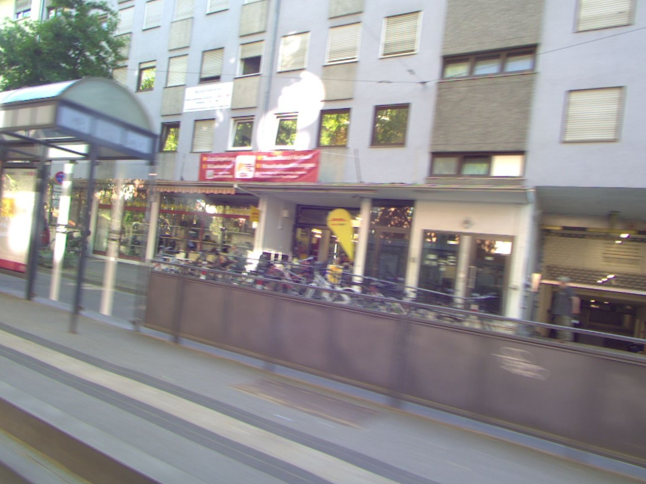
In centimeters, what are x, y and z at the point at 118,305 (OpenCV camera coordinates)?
(-434, 128, 912)

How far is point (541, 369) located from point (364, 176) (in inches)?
445

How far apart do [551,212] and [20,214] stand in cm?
1535

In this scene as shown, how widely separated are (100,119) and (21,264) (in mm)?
3645

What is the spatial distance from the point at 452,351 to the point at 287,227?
13935 mm

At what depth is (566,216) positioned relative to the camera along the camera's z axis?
1568 cm

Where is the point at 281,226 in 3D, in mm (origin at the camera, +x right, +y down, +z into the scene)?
(-1611, -548, 17113)

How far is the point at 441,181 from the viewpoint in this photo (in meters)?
13.2

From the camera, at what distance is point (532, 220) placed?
12.7 m

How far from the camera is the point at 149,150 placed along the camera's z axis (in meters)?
5.75

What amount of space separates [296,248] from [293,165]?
687cm

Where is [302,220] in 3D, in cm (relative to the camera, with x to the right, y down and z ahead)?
(-88, -85, 1838)

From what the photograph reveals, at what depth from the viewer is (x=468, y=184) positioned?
42.0ft

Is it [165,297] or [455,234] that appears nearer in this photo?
[165,297]

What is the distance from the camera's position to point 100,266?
16.7 m

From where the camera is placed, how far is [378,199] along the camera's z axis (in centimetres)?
1420

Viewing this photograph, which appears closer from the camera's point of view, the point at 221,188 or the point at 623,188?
the point at 623,188

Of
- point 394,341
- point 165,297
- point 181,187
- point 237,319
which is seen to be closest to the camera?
point 394,341

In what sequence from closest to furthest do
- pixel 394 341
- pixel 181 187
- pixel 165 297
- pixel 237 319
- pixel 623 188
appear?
pixel 394 341
pixel 237 319
pixel 165 297
pixel 623 188
pixel 181 187

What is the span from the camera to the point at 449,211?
13.0m

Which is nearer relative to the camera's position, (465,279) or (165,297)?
(165,297)

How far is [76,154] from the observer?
620cm

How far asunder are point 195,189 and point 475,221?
9505mm
